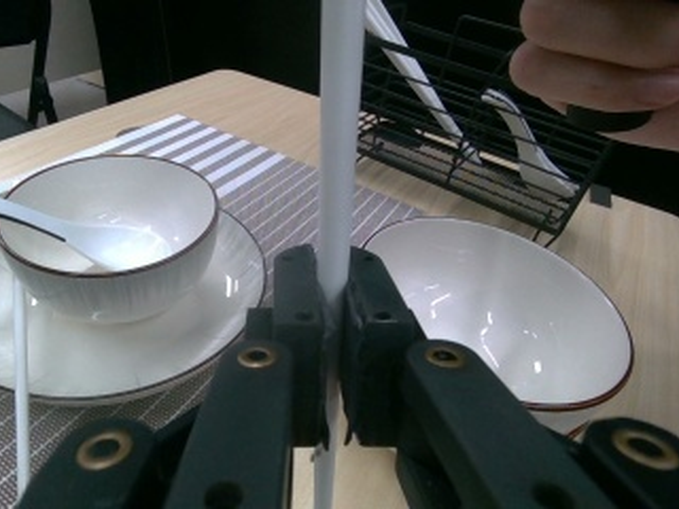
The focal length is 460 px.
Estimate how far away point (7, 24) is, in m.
0.79
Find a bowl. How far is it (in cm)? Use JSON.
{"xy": [497, 295], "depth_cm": 23.8}
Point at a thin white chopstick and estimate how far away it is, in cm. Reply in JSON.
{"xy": [22, 420], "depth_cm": 18.7}
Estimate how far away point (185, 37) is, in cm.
148.7
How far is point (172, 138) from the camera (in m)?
0.48
